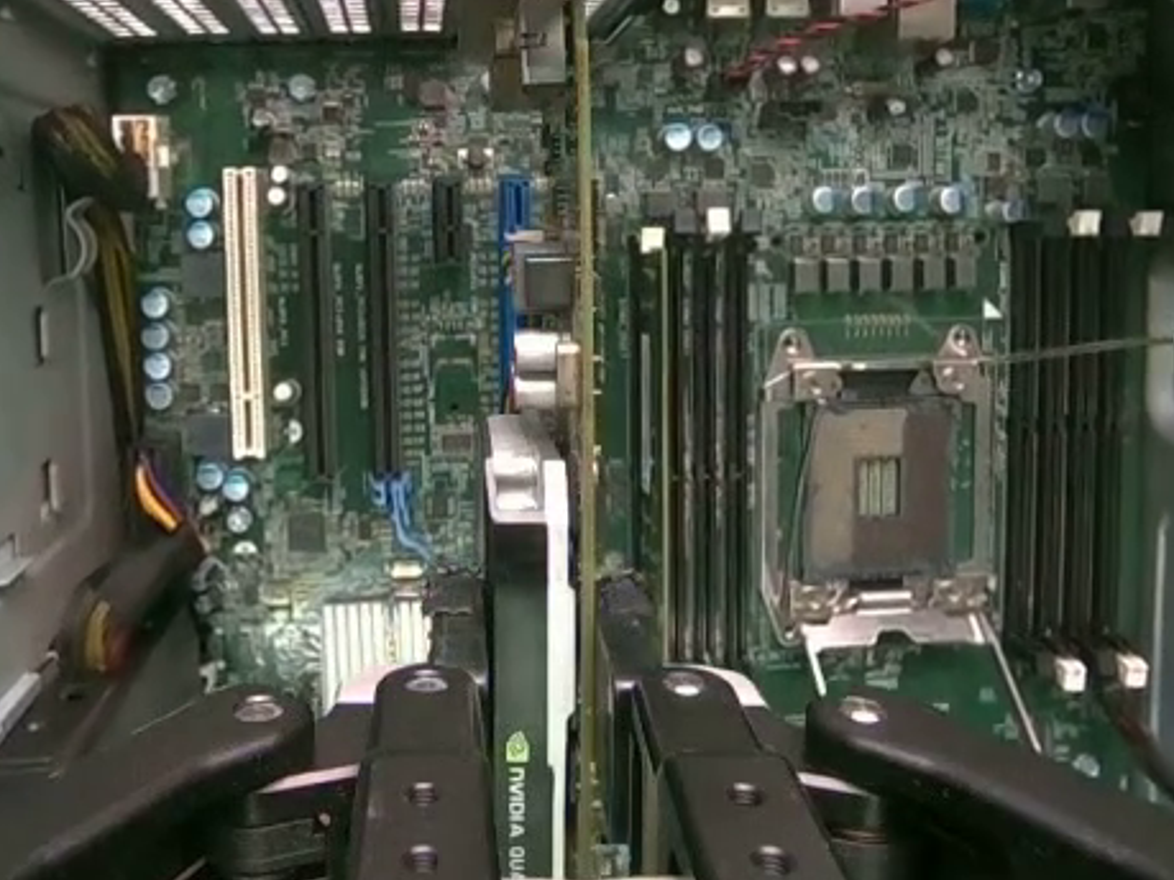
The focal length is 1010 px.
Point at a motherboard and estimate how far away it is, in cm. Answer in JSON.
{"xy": [868, 234], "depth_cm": 31.8}
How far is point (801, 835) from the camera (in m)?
0.078
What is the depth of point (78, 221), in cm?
25.9
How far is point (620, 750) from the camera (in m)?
0.112
